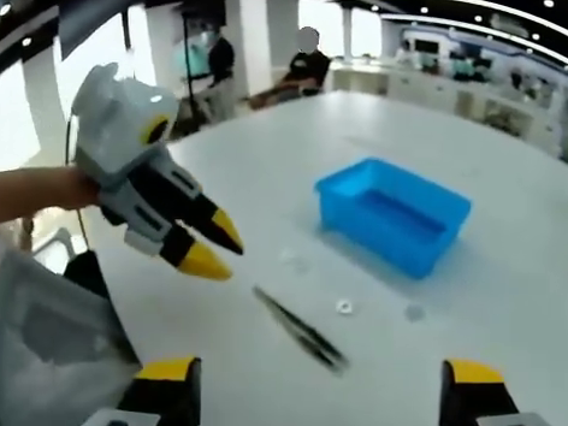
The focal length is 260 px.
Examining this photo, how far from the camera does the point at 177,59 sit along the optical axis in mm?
1556

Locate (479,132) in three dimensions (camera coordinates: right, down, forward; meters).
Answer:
(0.644, -0.295, 0.647)

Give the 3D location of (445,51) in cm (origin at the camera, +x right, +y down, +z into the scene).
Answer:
(288.4, -322.1, 340.8)

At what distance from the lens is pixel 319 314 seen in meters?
0.229

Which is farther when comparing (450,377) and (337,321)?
(337,321)

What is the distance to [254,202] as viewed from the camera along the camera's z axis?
15.70 inches

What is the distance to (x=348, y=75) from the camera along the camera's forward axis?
9.250 feet

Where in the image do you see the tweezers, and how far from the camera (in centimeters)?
[302, 332], 21.5 centimeters

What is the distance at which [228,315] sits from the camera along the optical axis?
0.786 feet

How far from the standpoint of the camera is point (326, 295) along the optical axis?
246 millimetres

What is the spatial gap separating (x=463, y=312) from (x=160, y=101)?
32.8 centimetres

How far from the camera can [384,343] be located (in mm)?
192

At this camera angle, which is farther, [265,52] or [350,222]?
[265,52]

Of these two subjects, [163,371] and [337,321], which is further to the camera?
[337,321]

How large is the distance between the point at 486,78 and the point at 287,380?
5.311m

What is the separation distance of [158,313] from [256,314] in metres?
0.118

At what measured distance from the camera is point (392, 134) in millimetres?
605

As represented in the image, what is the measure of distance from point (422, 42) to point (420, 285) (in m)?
5.402
